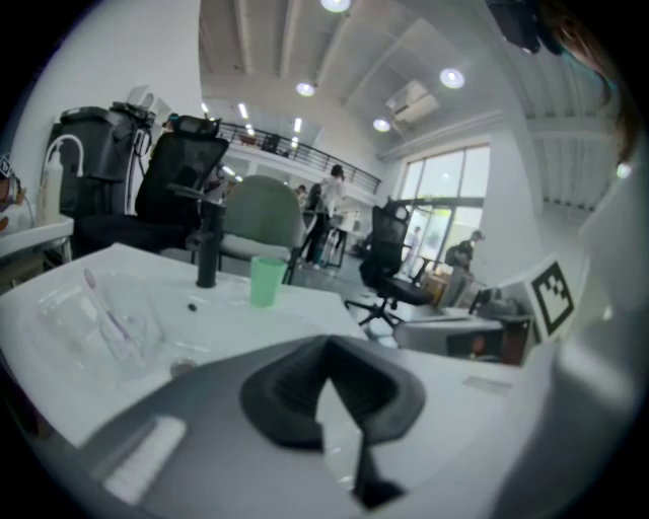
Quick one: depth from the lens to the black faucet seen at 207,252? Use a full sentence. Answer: The distance between the camera and the black faucet seen at 207,252 comes out to 26.8 centimeters.
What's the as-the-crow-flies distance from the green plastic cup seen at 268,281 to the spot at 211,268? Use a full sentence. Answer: The vector from the green plastic cup seen at 268,281 to the spot at 211,268 has a length of 13.7 centimeters.
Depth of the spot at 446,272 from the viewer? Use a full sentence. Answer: The scene depth at the spot at 446,272 is 307.2 centimeters.
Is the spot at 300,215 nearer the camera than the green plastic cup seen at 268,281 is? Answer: no
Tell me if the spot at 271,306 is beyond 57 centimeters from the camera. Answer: no
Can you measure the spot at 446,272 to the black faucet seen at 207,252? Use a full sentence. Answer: The distance separating the spot at 446,272 and the black faucet seen at 207,252 is roughly 418.7 centimeters.
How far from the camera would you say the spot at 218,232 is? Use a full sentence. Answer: From the viewpoint of this photo, the spot at 218,232 is 27.5 centimeters away.
